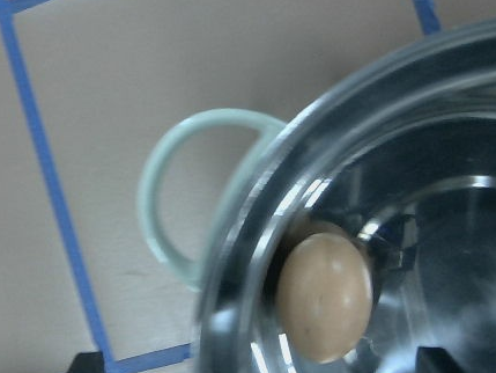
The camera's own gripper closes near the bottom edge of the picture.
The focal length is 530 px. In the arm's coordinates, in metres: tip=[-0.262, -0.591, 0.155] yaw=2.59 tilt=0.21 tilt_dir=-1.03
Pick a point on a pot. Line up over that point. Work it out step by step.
Pot: pixel (441, 154)
Spot straight below the gripper: (276, 301)
Error right in the picture ≈ 0.074 m
Error up in the picture ≈ 0.065 m
Picture right, in the arm's axes = (cos(yaw), sin(yaw)) = (cos(2.59), sin(2.59)) = (-0.852, 0.524)
Picture up, in the arm's axes = (-sin(yaw), cos(yaw)) = (-0.524, -0.852)
Move = error right * picture right + error up * picture up = 0.074 * (-0.852, 0.524) + 0.065 * (-0.524, -0.852) = (-0.097, -0.017) m
New position = tip + move = (-0.262, -0.591) + (-0.097, -0.017) = (-0.359, -0.608) m
Length of the move = sqrt((-0.097)^2 + (-0.017)^2) = 0.098 m
Lined up before the move (within 0.02 m)? 0.098 >= 0.02, so no
